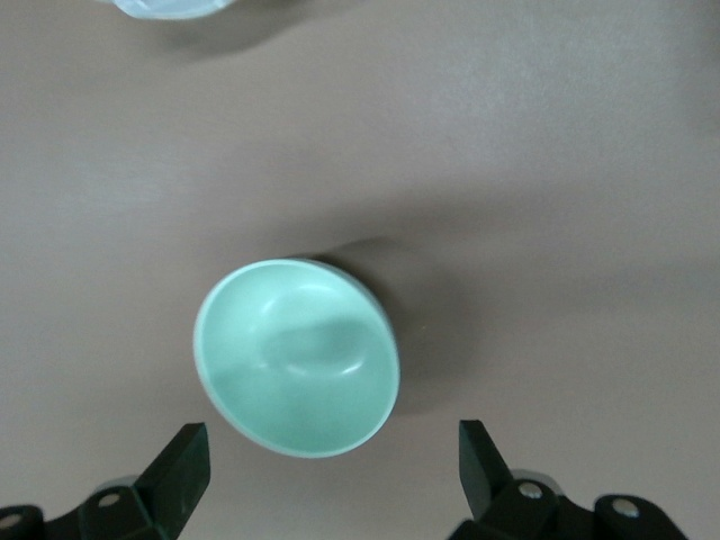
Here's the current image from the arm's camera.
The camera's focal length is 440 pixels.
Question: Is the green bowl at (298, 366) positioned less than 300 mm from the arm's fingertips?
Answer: Yep

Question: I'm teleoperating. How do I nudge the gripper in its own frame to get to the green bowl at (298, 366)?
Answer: 35 mm to the left, 28 mm down, 155 mm forward

